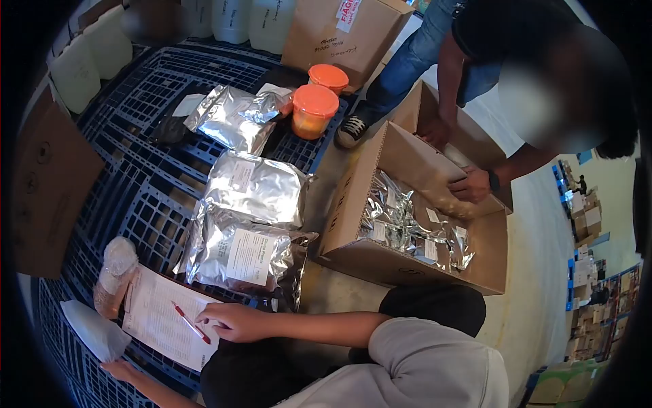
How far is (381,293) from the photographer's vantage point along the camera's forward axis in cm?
68.9

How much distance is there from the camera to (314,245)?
2.184 ft

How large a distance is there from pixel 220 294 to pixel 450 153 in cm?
96.7

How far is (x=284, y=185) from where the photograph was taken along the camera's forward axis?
473mm

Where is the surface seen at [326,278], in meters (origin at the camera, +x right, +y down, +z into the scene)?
(-0.012, 0.245, 0.671)

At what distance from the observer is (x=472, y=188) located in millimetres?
468

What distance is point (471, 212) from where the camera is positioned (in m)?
0.653

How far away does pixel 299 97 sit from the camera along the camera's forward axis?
0.518 m

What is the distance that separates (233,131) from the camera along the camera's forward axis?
490mm

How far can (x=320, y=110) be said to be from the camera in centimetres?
56.6

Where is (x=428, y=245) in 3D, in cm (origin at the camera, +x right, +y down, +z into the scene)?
(28.5, 11.5, 54.8)

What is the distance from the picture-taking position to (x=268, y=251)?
1.246 feet

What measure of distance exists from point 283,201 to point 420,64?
68.0 centimetres

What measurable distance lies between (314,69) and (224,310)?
701mm

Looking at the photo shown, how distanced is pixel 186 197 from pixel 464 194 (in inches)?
35.14

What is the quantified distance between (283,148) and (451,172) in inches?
19.60

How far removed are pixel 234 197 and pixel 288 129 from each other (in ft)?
1.001

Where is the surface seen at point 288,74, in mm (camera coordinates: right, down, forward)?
(-177, -554, 748)
